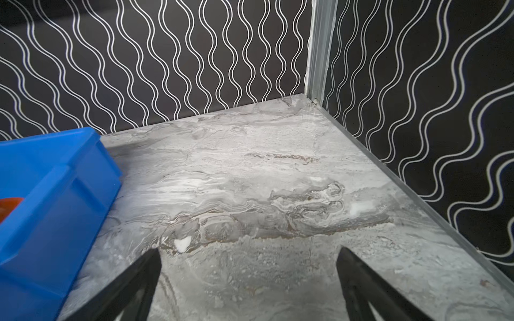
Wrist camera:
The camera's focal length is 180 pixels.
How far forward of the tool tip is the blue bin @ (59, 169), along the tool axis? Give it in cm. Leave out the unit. 10.3
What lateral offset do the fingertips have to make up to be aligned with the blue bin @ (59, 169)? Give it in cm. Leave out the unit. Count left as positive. +19.6
